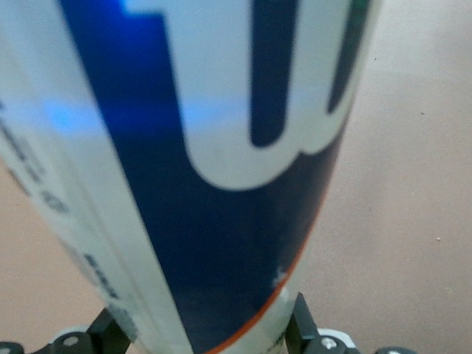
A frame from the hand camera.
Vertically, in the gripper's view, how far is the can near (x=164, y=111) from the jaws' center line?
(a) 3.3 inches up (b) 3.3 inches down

a

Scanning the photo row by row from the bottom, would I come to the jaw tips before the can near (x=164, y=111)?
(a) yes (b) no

a

